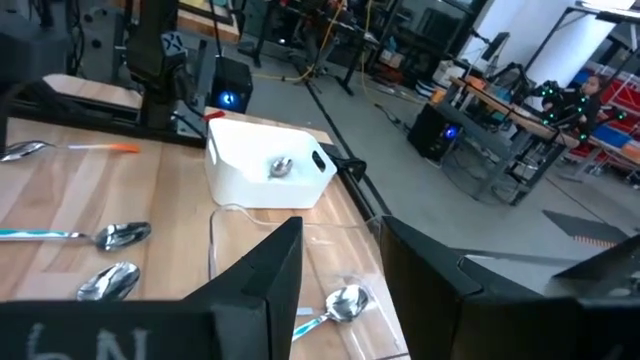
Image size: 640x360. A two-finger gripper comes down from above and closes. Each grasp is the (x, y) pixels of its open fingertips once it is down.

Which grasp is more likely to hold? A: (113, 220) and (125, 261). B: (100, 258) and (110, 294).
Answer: A

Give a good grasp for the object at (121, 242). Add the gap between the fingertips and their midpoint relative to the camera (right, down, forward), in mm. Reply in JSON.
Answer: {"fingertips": [[83, 245], [160, 231]], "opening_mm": 80, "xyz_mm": [-225, 70, 377]}

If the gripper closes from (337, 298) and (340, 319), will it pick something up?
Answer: No

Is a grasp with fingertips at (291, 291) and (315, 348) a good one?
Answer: No

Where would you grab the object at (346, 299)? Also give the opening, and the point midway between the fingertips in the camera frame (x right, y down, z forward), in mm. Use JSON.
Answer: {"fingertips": [[320, 291], [360, 331]], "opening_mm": 67, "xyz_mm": [27, 165, 400]}

